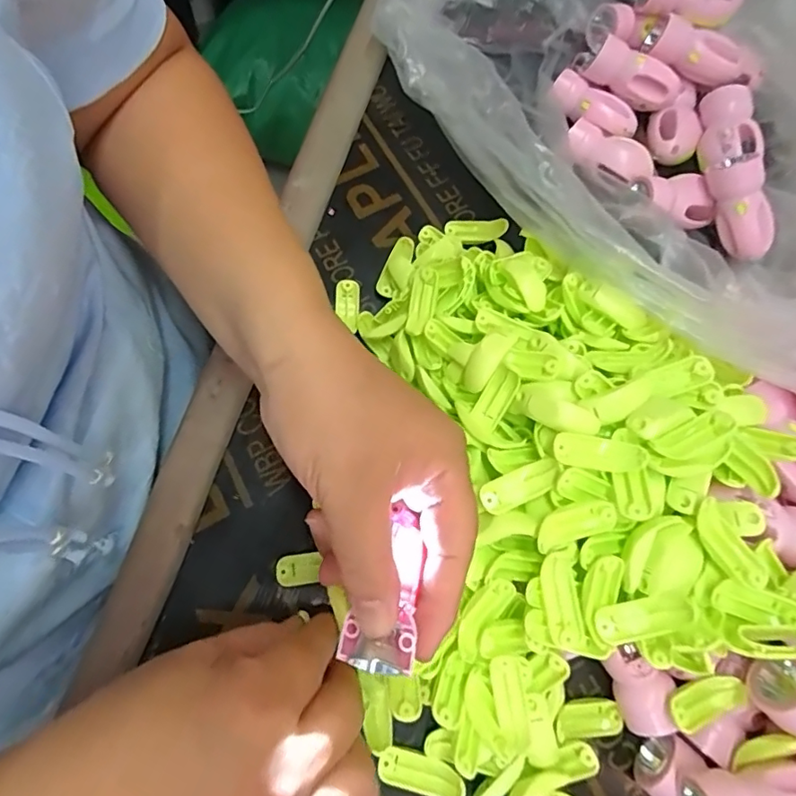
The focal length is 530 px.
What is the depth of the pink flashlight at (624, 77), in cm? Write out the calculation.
Endpoints: (585, 54), (668, 106)
Real span ≈ 6.9 cm
Apparent span = sqrt((668 - 585)^2 + (106 - 54)^2) = 98 px
Distance = focal length * real span / apparent span = 530 * 6.9 / 98 = 37.3 cm
